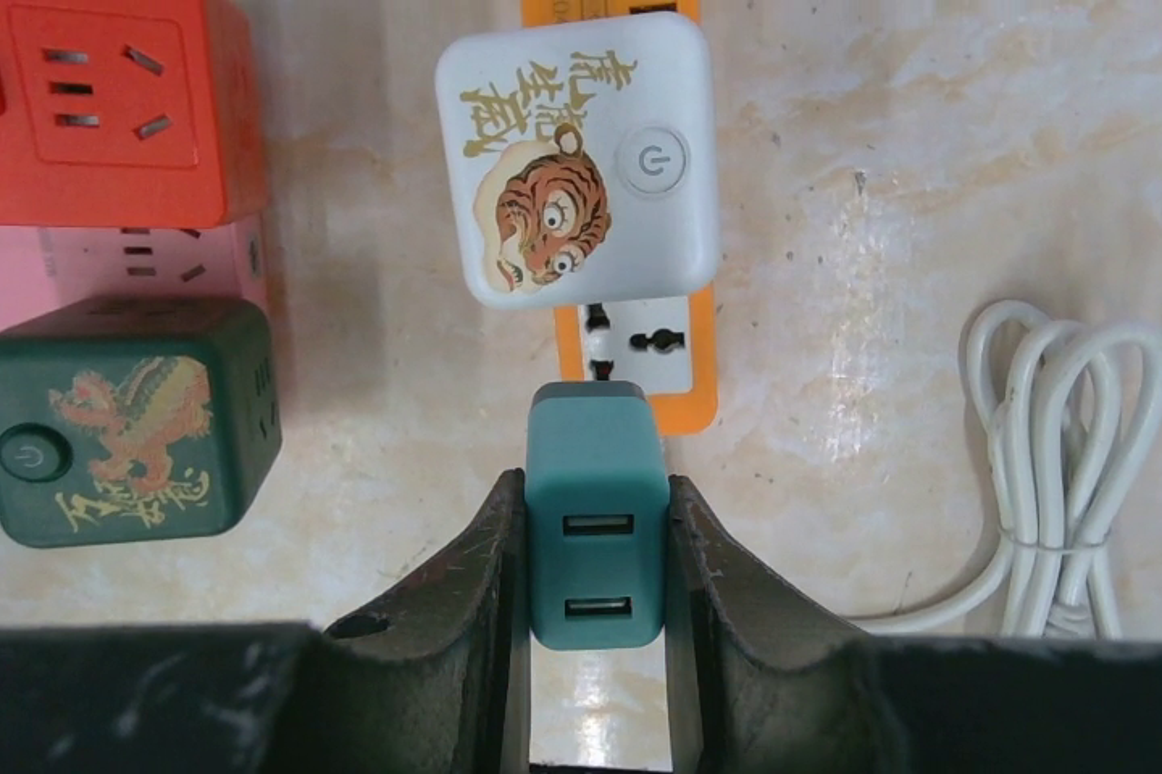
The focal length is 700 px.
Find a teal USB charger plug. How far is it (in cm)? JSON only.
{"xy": [594, 518], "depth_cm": 12.5}
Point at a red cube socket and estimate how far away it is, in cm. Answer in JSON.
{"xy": [96, 105], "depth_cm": 15.1}
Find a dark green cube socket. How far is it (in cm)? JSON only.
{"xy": [117, 424], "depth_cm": 17.2}
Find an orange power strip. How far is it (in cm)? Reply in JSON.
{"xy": [636, 347], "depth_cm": 21.6}
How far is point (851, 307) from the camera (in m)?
0.237
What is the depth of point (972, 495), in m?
0.253
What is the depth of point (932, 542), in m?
0.260
